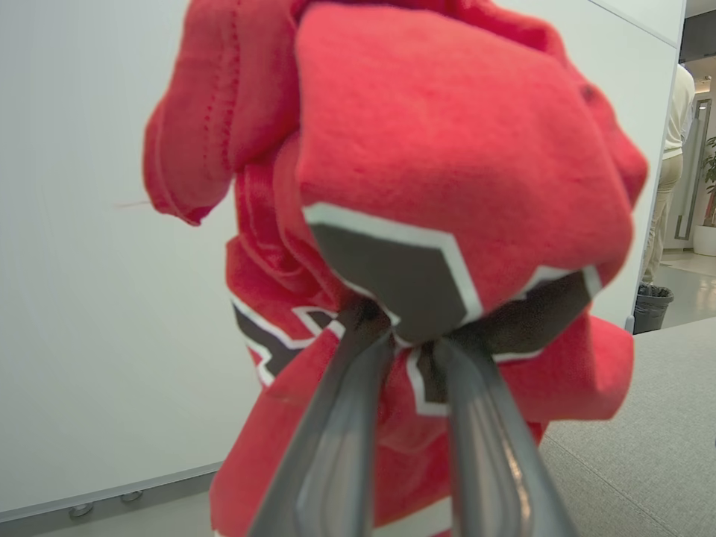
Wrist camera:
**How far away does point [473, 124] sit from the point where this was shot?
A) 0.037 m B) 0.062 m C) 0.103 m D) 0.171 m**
B) 0.062 m

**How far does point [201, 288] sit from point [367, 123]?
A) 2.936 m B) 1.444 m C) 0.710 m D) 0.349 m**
C) 0.710 m

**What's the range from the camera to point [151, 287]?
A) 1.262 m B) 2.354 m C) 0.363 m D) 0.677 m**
D) 0.677 m

